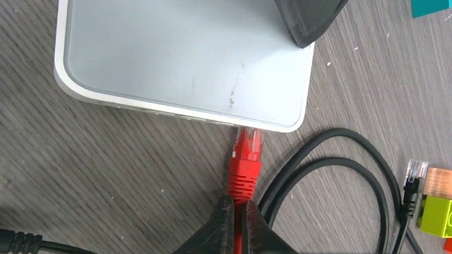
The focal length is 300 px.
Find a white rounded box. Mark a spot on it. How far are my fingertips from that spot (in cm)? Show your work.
Where the fingertips would meet: at (238, 206), depth ≈ 14.9 cm
White rounded box: at (183, 56), depth ≈ 10.9 cm
Forward = object depth - fingertip depth = 10.9 - 14.9 = -4.0 cm
Right of the fingertips ≈ -1.9 cm
Down from the fingertips ≈ -5.9 cm
Distance = sqrt(forward^2 + right^2 + down^2) = sqrt((-4.0)^2 + (-1.9)^2 + (-5.9)^2) = 7.4 cm
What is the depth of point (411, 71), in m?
0.23
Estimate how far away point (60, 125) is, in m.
0.11
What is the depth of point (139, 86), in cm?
10.2
